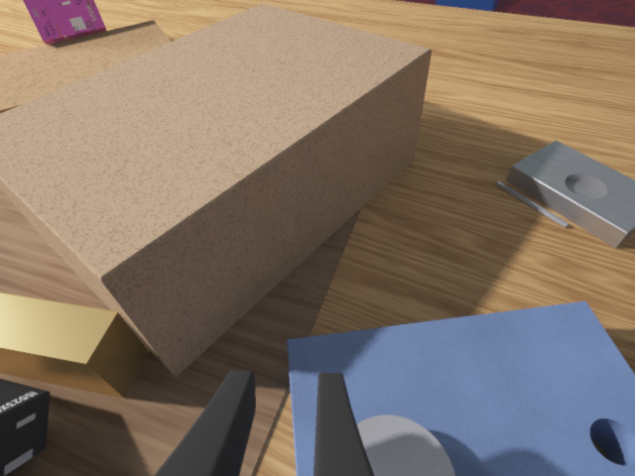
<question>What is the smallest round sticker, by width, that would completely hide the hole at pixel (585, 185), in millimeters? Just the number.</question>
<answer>20</answer>
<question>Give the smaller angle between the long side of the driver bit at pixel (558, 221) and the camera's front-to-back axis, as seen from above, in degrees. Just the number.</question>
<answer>33</answer>
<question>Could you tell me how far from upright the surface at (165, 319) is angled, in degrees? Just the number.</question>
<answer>0</answer>
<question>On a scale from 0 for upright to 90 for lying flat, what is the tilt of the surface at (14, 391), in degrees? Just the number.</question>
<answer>46</answer>
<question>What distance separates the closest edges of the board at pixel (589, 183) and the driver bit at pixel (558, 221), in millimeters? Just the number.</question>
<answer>5</answer>
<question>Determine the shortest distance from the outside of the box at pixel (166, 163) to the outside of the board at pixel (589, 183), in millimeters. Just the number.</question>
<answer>55</answer>
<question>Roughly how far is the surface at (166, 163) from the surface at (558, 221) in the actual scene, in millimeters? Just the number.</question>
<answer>193</answer>
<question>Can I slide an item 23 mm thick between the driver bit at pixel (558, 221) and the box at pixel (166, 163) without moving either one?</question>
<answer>yep</answer>
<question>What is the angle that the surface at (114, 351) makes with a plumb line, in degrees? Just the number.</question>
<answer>0</answer>
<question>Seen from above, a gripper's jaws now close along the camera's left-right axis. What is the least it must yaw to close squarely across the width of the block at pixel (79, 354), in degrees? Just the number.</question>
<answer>75</answer>
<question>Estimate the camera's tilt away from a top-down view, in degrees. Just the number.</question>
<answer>42</answer>
